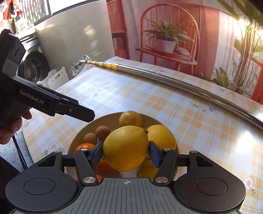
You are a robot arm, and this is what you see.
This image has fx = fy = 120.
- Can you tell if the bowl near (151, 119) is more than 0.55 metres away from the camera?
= No.
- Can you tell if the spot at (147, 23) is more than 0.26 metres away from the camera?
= Yes.
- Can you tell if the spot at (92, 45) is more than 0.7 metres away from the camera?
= Yes.
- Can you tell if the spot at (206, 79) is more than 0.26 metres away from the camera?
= Yes.
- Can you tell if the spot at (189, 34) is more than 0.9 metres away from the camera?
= No.
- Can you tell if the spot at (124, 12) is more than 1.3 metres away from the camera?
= No.
